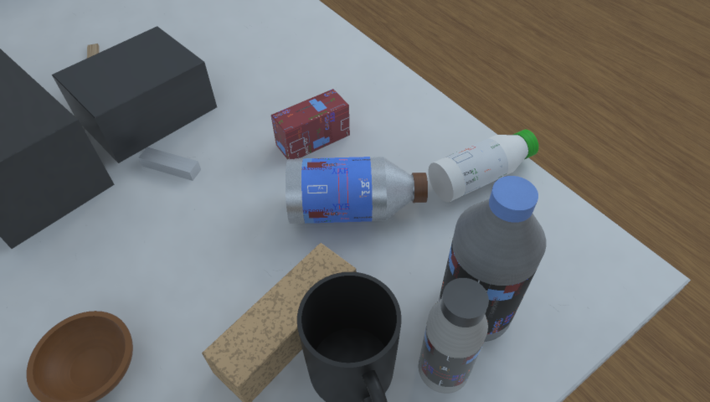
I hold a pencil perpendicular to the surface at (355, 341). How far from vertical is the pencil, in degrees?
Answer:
Approximately 0 deg.
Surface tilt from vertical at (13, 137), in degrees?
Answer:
Approximately 90 deg.
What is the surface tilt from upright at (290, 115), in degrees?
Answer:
Approximately 90 deg.
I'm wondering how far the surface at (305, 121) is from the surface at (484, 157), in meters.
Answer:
Approximately 0.191m.
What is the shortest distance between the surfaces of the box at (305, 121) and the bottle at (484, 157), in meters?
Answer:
Approximately 0.111m.
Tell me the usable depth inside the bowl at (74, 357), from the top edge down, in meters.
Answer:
Approximately 0.023m.
